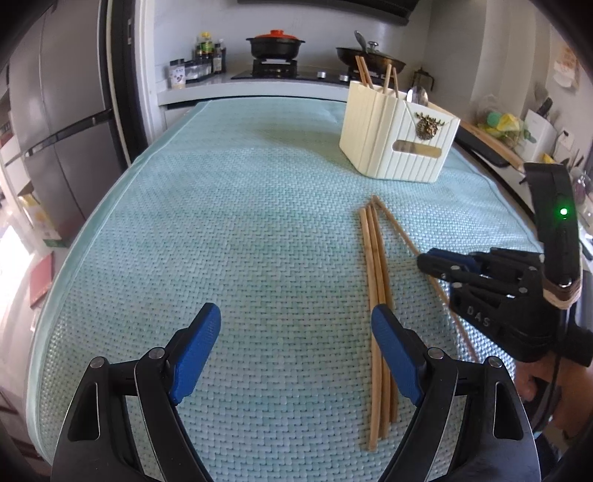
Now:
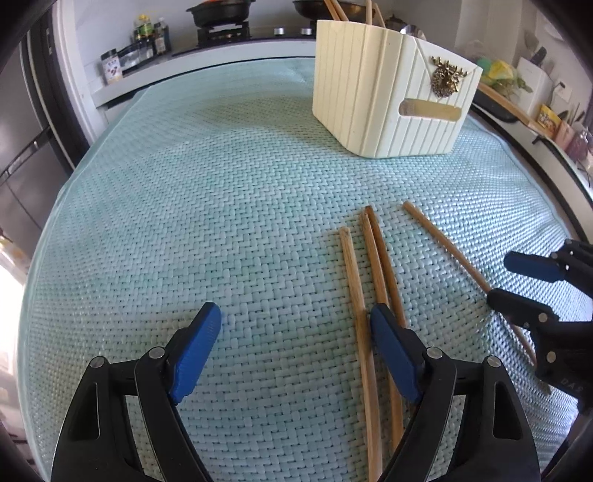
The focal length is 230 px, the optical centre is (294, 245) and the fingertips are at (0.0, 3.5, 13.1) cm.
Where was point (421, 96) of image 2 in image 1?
[408, 138]
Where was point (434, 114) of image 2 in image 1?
[419, 152]
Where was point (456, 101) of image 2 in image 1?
[436, 143]
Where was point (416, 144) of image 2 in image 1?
[406, 172]
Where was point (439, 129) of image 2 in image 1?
[424, 163]
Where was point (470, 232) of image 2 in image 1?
[440, 236]
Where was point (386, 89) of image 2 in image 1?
[384, 133]
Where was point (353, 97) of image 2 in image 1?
[365, 137]
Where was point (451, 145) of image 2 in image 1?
[436, 177]
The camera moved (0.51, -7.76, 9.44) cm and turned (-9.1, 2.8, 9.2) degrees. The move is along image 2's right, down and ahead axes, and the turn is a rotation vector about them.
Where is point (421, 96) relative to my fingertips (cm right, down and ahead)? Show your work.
Same point in image 1: (408, 138)
Lens distortion: too large to triangulate
Depth by eye ≈ 14.4 cm
Right of the camera ≈ 10.9 cm
Down from the camera ≈ -12.9 cm
Offset = (right, down, depth) - fingertips = (10.9, -12.9, 14.4) - (0.0, 3.5, 13.1) = (10.9, -16.4, 1.3) cm
Between the fingers? no
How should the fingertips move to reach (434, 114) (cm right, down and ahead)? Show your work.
Same point in image 1: (419, 152)
Lens distortion: too large to triangulate
Depth by eye ≈ 16.4 cm
Right of the camera ≈ 13.5 cm
Down from the camera ≈ -12.7 cm
Offset = (right, down, depth) - fingertips = (13.5, -12.7, 16.4) - (0.0, 3.5, 13.1) = (13.5, -16.2, 3.3) cm
Between the fingers? no
